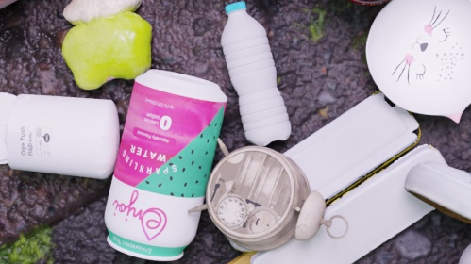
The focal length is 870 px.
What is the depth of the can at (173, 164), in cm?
81.4
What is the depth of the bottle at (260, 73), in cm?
82.0
